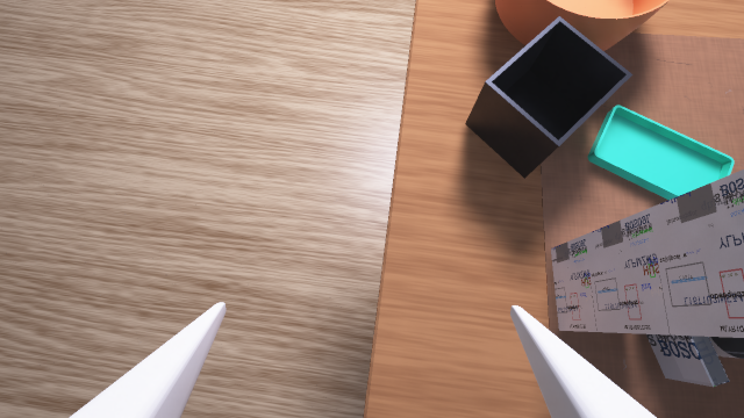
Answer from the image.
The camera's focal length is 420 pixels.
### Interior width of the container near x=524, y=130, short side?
57 millimetres

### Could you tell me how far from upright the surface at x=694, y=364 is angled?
0 deg

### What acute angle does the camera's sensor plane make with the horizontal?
15 deg

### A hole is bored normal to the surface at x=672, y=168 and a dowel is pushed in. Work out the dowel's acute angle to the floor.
90 deg

